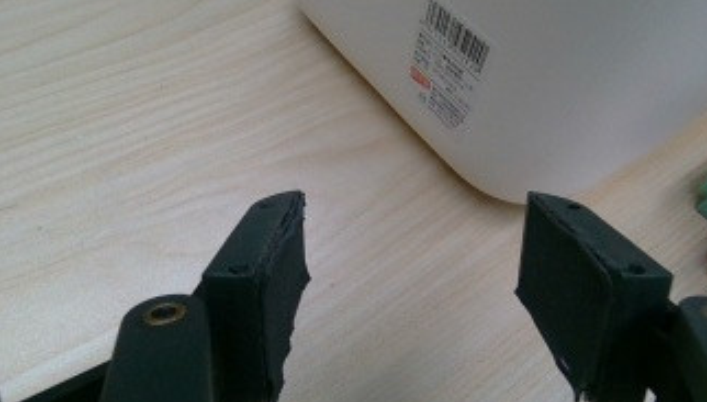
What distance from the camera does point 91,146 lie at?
17.9cm

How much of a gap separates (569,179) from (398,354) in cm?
7.7

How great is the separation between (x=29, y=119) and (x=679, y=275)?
0.244 metres

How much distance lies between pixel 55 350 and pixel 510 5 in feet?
0.502

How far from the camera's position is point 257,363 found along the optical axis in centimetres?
7.5

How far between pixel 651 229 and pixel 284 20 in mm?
180

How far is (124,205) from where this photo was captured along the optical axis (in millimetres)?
165

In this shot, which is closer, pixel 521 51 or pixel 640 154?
pixel 521 51

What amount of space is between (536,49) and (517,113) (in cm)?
2.0

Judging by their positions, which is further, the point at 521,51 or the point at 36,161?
the point at 36,161

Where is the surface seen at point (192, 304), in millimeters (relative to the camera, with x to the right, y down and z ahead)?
(-24, 15, 72)

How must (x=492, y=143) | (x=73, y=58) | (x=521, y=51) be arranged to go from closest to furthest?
(x=521, y=51) → (x=492, y=143) → (x=73, y=58)

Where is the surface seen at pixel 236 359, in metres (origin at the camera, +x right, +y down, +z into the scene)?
(-0.018, 0.025, 0.075)

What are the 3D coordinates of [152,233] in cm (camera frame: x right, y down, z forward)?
(-6.6, 1.1, 16.0)

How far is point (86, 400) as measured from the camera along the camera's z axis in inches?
2.61

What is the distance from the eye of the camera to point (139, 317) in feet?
0.229

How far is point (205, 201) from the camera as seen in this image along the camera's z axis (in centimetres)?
16.8

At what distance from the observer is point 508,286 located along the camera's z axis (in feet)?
0.513

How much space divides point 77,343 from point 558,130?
149mm

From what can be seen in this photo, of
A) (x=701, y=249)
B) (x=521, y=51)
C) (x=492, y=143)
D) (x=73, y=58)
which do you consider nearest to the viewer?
(x=521, y=51)

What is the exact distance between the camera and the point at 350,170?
17.9 cm

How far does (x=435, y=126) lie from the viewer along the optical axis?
161 mm

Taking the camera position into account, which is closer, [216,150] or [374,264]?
[374,264]
